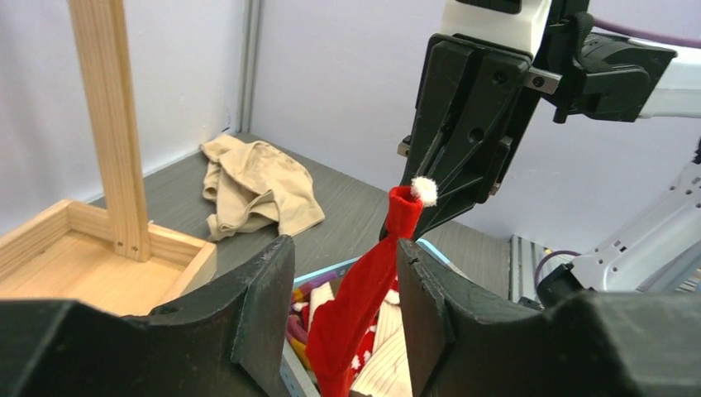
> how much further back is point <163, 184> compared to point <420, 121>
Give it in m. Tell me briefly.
Something like 0.461 meters.
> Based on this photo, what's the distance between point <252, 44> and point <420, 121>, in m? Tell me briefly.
Somewhere around 0.743 meters.
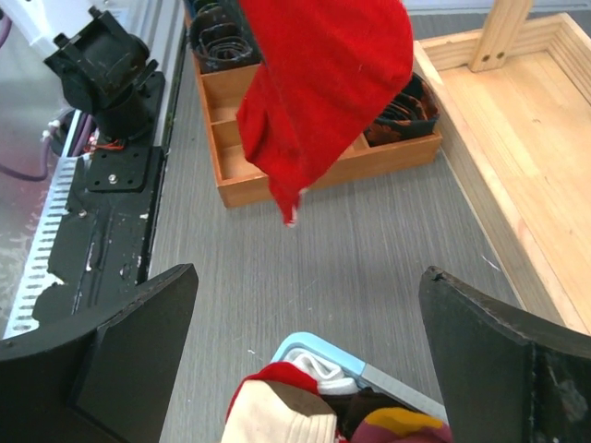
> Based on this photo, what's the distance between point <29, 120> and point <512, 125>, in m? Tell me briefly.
Somewhere around 0.642 meters.
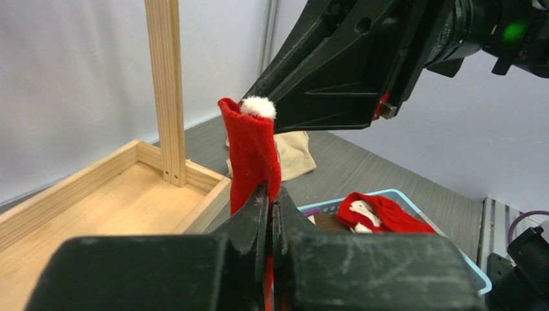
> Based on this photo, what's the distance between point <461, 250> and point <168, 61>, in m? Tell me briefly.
Somewhere around 0.632 meters.
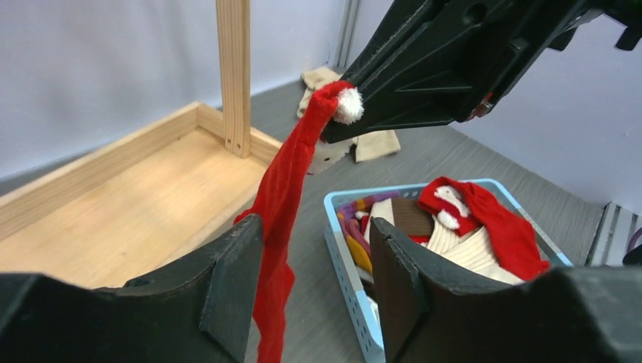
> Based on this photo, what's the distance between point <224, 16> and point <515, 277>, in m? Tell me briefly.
Somewhere around 0.472 meters.
